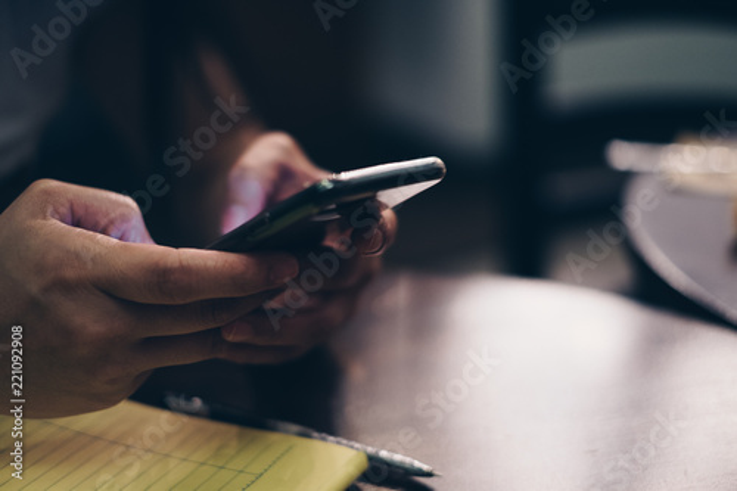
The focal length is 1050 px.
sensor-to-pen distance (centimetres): 46.9
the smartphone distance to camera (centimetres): 41.5
